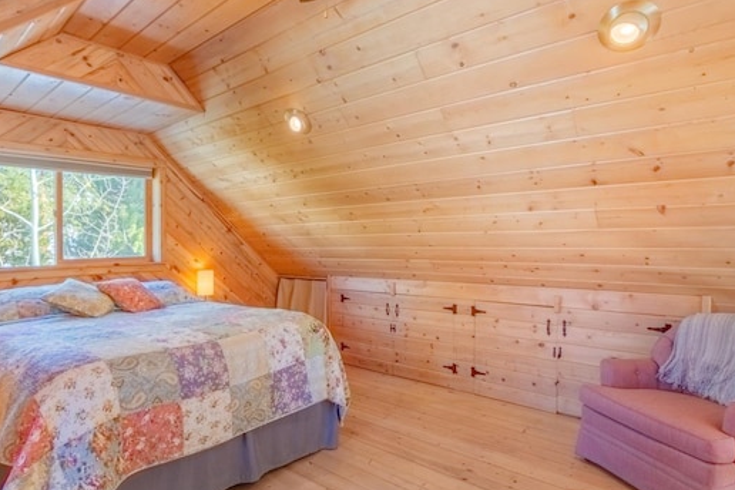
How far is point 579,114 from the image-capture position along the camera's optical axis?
2270 mm

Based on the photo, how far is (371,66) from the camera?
247 cm

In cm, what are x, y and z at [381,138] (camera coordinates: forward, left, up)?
(291, -8, 66)

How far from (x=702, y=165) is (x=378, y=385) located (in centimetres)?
295

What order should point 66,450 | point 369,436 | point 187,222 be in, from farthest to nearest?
point 187,222
point 369,436
point 66,450

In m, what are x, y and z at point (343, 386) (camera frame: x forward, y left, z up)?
(2.95, 0.15, -0.91)

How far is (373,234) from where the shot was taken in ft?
12.9

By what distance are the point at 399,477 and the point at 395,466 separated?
0.13 meters

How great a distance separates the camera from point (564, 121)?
7.64 feet

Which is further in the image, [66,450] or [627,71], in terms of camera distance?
[627,71]

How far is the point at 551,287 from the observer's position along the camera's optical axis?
11.9 feet

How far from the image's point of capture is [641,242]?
112 inches

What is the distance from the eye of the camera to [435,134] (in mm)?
2708

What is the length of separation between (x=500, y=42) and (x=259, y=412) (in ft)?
7.14

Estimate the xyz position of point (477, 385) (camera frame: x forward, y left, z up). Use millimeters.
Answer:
(4010, -934, -1200)

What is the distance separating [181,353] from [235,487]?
833 millimetres

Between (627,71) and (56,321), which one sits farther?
(56,321)

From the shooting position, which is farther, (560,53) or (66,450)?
(560,53)

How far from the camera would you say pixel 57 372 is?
1824 mm

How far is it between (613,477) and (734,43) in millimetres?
2155

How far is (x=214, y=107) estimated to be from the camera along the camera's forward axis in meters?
3.31

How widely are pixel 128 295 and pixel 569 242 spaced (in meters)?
3.10

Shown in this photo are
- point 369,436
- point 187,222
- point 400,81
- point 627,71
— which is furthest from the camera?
point 187,222
